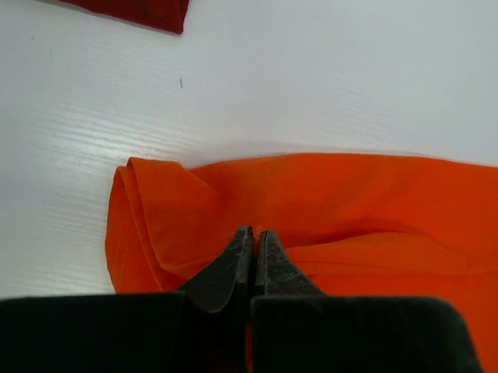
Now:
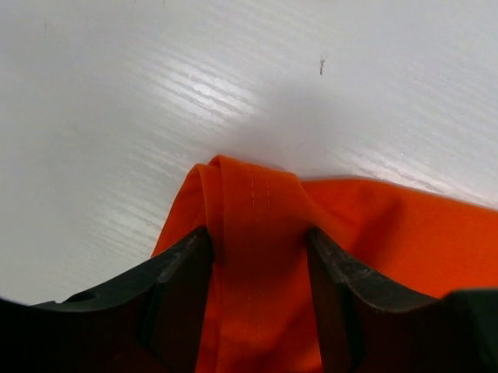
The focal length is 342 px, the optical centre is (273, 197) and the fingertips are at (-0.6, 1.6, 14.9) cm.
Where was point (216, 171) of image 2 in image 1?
[131, 170]
